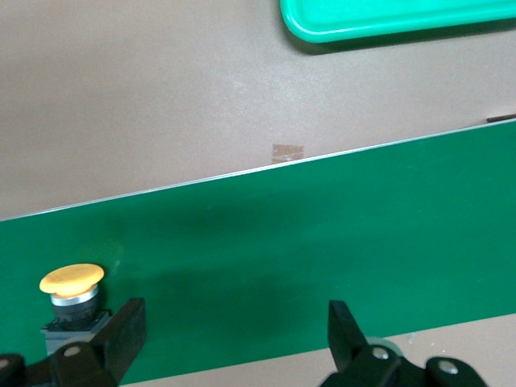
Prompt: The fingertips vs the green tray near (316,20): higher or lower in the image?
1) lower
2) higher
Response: 1

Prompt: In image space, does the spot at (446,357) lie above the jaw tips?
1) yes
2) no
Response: 2

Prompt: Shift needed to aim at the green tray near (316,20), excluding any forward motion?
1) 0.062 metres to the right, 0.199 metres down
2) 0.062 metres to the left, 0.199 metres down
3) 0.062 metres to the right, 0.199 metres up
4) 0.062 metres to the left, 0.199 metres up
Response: 3

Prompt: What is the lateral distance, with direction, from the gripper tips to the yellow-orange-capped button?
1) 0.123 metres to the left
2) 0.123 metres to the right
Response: 1

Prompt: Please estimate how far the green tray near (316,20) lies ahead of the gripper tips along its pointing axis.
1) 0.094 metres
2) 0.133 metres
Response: 2

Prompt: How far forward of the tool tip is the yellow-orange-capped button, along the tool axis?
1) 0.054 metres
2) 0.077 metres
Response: 1

